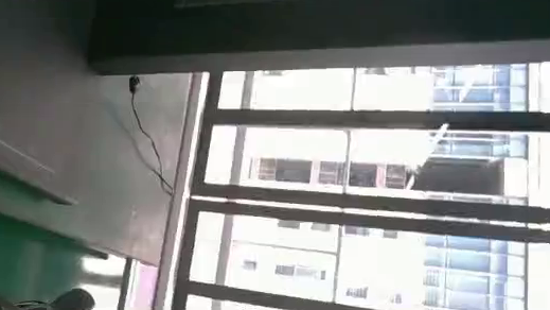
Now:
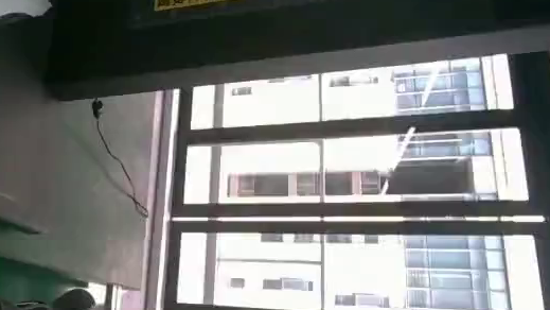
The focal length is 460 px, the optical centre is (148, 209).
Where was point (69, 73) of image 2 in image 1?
[110, 48]
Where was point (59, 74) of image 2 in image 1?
[100, 48]
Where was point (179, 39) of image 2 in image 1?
[224, 22]
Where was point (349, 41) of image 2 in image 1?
[399, 38]
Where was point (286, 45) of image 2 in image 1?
[334, 36]
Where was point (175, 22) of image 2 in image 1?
[222, 4]
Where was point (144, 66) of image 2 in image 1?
[187, 46]
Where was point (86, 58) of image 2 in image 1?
[128, 34]
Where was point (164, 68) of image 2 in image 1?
[204, 51]
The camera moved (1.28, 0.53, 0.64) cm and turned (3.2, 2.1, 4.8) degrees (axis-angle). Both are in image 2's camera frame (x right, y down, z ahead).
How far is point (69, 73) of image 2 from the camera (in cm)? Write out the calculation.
Same point in image 1: (110, 48)
Lens distortion: small
Without the rotation = (110, 48) rotated by (-3.2, -2.1, -4.8) degrees = (82, 80)
Parallax in x = 82 - 69 = 13 px
Pixels from centre = 82 - 148 = -66 px
Depth = (focal length * move right - pixels from centre * move ahead) / parallax = (460 * 1.28 - (-66) * 0.64) / 13 = (588.8 - (-42.24)) / 13 = 631.04 / 13 = 48.5 cm
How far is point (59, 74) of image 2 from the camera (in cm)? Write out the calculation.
Same point in image 1: (100, 48)
Lens distortion: small
Without the rotation = (100, 48) rotated by (-3.2, -2.1, -4.8) degrees = (72, 81)
Parallax in x = 72 - 59 = 13 px
Pixels from centre = 72 - 148 = -76 px
Depth = (focal length * move right - pixels from centre * move ahead) / parallax = (460 * 1.28 - (-76) * 0.64) / 13 = (588.8 - (-48.64)) / 13 = 637.44 / 13 = 49.0 cm
